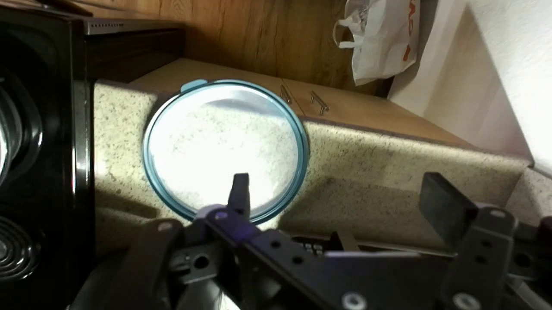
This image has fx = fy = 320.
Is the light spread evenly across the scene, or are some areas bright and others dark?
Uneven, with bright and dark areas.
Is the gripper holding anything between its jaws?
No, the gripper's jaws are open and nothing is held between them.
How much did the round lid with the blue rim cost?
Can't tell from the photo.
i need the depth for the counter at (366, 168)
No need to be exact. Reply in plain English.
It's about 64 cm away.
